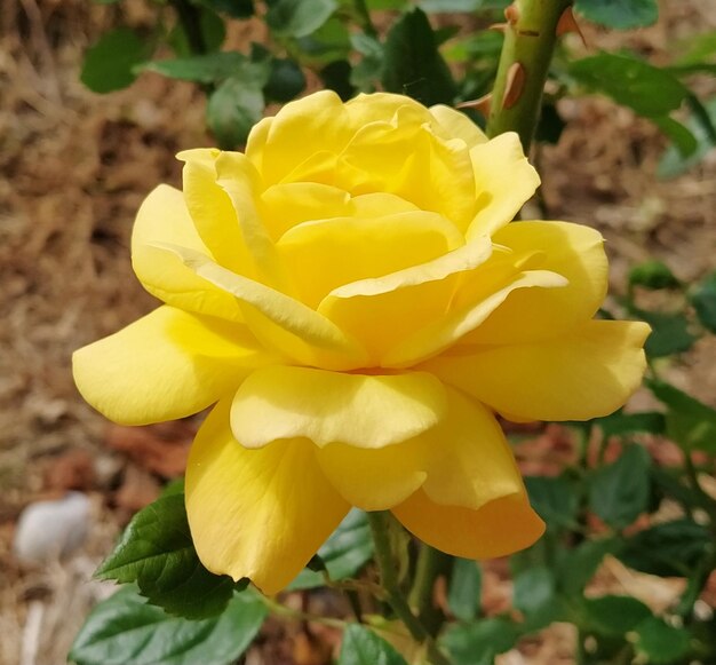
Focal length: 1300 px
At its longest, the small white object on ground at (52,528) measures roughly 43 millimeters.
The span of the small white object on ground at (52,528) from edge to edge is 29 millimeters.
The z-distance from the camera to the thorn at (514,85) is 267 millimeters.
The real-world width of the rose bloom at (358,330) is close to 94 millimeters.
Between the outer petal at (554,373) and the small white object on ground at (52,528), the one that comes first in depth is the outer petal.
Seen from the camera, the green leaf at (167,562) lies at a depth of 252 millimeters.
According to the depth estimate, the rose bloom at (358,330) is 224 millimeters from the camera.
